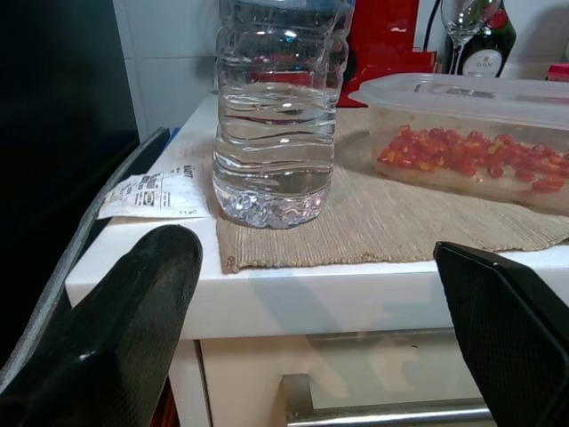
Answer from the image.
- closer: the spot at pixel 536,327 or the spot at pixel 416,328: The spot at pixel 536,327.
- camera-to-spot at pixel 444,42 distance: 56 centimetres.
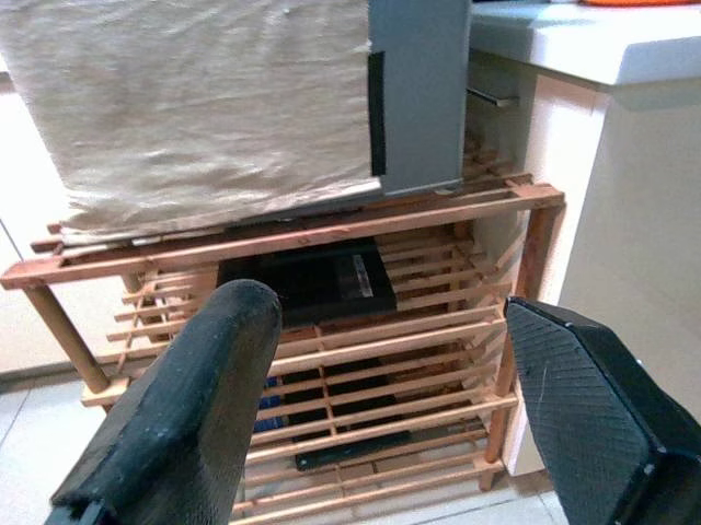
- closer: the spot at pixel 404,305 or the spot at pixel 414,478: The spot at pixel 404,305.
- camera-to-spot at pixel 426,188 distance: 49 centimetres.
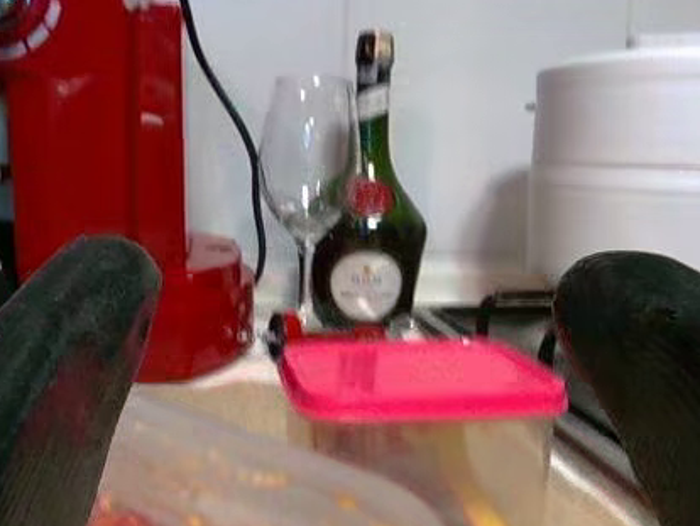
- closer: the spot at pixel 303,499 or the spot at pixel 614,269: The spot at pixel 614,269.
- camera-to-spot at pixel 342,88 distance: 51 centimetres.
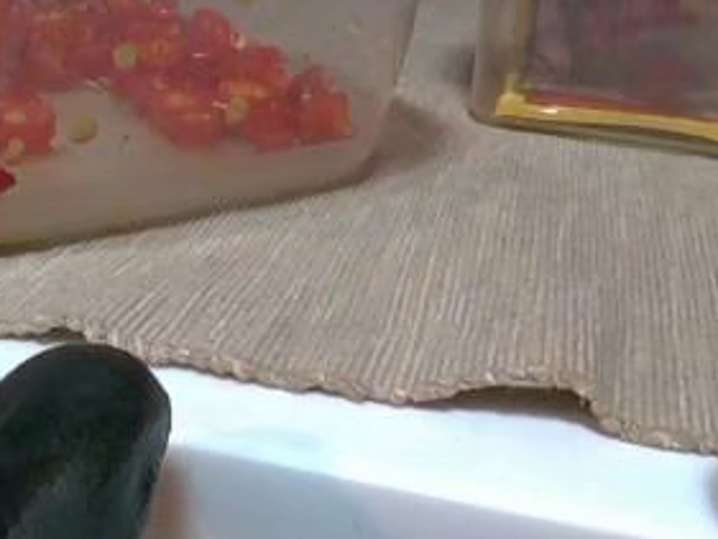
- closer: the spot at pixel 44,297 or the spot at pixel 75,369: The spot at pixel 75,369.
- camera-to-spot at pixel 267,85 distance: 17 centimetres.
